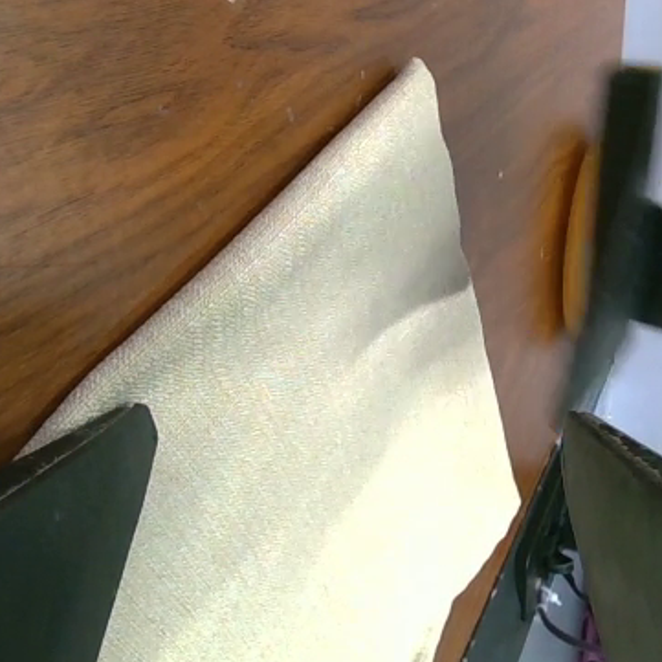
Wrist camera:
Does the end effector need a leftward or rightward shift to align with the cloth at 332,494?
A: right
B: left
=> B
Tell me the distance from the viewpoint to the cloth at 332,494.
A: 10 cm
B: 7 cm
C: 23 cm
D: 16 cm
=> C
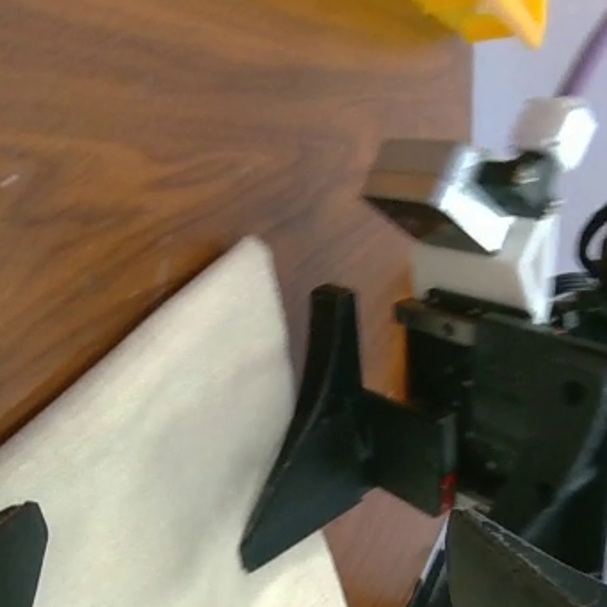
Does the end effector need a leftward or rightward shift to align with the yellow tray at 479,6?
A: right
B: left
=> A
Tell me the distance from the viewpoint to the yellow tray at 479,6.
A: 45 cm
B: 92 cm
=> A
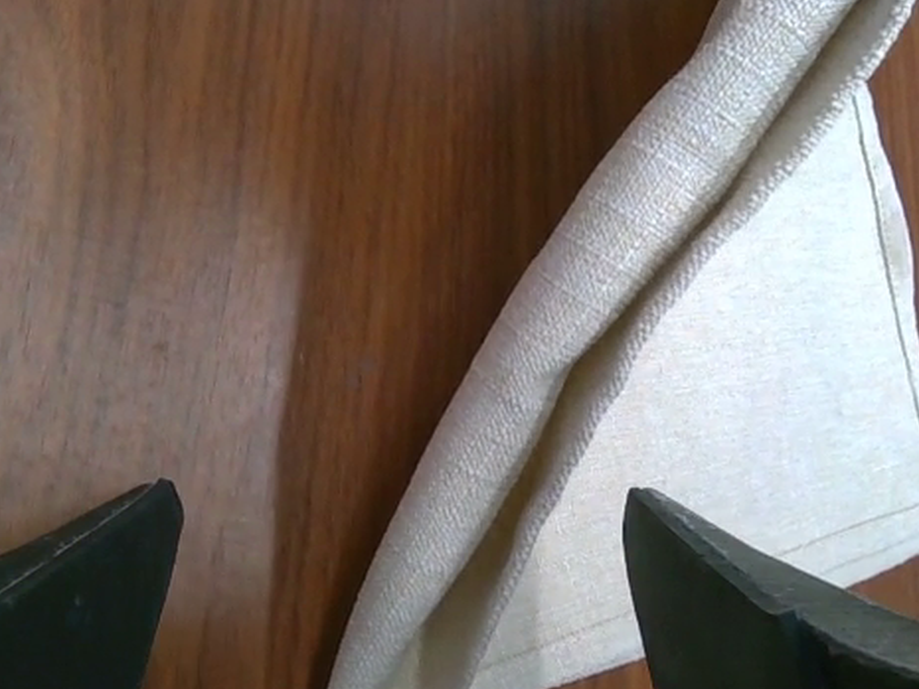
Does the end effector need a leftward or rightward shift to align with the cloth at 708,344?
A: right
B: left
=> A
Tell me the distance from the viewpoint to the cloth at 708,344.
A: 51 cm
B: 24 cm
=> B
